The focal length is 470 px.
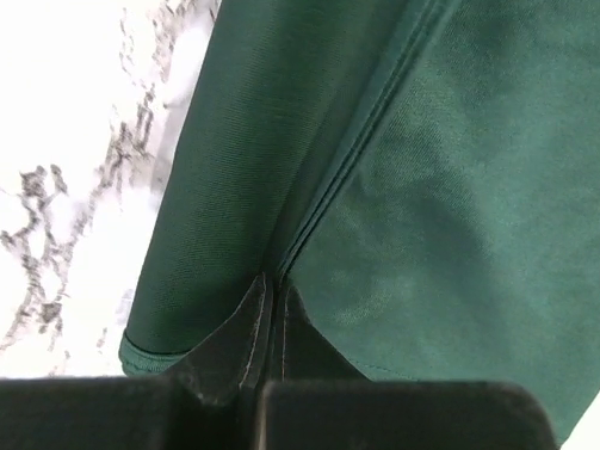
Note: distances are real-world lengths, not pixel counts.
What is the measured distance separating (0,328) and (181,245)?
0.066 m

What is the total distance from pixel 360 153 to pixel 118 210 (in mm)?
76

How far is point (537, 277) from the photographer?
0.175 metres

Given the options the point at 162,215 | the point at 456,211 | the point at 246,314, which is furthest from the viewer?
the point at 456,211

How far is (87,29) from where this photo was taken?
120 millimetres

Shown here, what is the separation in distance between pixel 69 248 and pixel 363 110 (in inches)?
3.87

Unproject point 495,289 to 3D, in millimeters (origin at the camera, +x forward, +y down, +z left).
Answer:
(174, 24, -74)

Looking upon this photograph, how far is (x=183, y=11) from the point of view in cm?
12.3

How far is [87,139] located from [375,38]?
87mm

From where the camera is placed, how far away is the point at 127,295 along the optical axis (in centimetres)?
14.8

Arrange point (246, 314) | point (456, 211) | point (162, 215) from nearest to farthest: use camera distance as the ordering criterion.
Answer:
point (246, 314)
point (162, 215)
point (456, 211)

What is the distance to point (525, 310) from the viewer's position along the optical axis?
18.0cm

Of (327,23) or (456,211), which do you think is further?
(456,211)

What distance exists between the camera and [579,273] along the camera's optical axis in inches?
6.98

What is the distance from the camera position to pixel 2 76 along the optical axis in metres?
0.121

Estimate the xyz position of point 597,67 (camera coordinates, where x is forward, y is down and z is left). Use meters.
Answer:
(0.151, -0.051, -0.096)

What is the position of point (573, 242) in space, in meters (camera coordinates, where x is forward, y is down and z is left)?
(0.172, 0.007, -0.102)

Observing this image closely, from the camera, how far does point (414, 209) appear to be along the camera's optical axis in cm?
15.9

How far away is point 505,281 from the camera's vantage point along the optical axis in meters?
0.174

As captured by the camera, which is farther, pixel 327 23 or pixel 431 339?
pixel 431 339

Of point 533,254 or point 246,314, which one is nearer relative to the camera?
point 246,314

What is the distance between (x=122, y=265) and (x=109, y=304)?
0.048 ft
